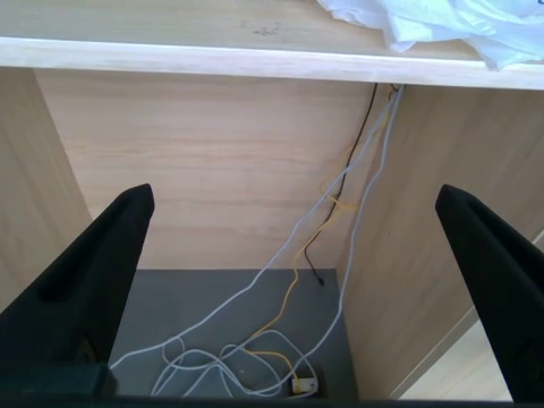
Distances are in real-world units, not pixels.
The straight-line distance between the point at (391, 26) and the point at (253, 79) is 53.9 cm.
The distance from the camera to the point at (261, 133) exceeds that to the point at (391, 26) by 59.8 cm.
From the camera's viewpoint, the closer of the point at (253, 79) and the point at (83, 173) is the point at (253, 79).
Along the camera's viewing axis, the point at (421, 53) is 25.7 cm out.
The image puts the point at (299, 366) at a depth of 101.6 cm.
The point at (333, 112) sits 81.2 cm from the camera.
